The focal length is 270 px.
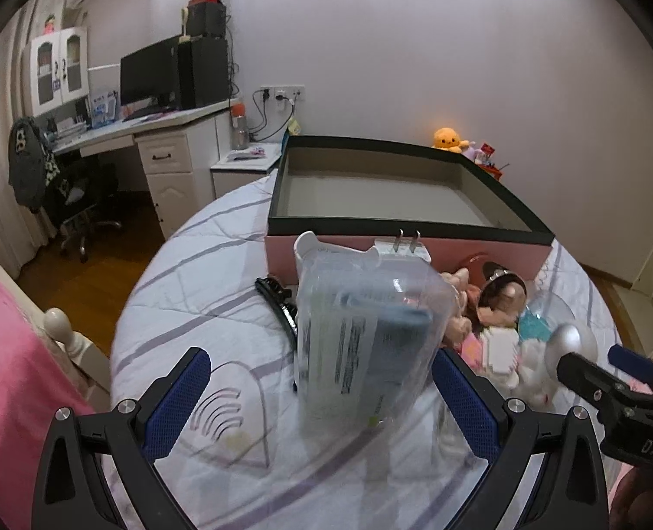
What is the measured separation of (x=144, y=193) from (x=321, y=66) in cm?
159.4

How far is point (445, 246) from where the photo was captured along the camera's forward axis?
19.8 centimetres

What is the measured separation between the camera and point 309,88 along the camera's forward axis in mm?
1163

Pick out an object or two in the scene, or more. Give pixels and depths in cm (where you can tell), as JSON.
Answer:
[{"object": "black hair clip", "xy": [278, 297], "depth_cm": 18.4}, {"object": "monitor", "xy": [152, 82], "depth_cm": 101.8}, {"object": "white plug adapter", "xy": [401, 251]}, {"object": "plush doll", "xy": [499, 299], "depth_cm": 16.3}]

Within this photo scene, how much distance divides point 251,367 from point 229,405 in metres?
0.03

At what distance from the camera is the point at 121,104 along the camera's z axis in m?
1.09

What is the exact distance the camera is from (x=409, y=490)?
0.313ft

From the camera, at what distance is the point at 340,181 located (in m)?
0.35

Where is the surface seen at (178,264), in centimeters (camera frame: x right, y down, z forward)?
(-13.0, -0.1, 21.1)

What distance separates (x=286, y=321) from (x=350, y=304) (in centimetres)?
8.9

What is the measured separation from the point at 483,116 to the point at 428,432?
4.993 feet

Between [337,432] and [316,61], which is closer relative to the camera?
[337,432]

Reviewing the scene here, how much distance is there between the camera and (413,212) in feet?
0.99

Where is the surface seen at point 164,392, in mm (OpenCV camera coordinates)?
(-53, 42, 68)

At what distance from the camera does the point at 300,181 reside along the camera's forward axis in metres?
0.34

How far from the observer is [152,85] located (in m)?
1.03

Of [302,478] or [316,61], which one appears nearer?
[302,478]

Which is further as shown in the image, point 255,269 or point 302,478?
point 255,269
